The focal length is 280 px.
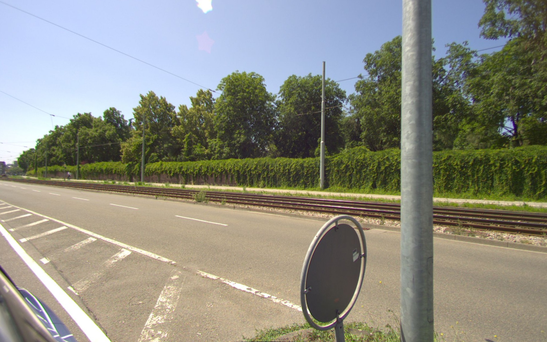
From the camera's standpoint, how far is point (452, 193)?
17.6m

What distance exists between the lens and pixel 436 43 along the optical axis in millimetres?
1515

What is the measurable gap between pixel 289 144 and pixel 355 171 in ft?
43.0

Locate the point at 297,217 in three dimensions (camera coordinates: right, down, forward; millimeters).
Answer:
(1025, 1676, 10291)

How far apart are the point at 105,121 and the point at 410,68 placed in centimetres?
8641

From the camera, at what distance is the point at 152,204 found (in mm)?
14668

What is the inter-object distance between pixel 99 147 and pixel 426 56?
2984 inches

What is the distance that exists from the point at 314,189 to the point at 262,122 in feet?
54.6

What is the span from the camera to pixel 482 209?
12482 mm

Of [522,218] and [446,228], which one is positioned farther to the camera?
[522,218]

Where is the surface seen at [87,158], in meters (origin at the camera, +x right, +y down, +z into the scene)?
(-46.54, -2.85, 72.68)

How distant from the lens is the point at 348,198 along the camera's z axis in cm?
1708

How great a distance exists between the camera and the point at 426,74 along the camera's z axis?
5.17 feet

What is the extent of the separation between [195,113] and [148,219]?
4132 centimetres

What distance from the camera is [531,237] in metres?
7.01

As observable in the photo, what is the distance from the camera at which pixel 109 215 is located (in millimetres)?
10361

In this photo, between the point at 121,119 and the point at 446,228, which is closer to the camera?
the point at 446,228

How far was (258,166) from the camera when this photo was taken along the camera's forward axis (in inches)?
1117

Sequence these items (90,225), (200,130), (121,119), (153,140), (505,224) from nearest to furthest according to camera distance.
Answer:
(90,225), (505,224), (153,140), (200,130), (121,119)

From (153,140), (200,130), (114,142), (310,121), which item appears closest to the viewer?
(310,121)

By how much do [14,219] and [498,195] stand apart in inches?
880

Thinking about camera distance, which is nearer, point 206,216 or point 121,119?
point 206,216

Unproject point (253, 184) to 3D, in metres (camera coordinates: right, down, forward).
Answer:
(-1.54, 1.43, 28.99)
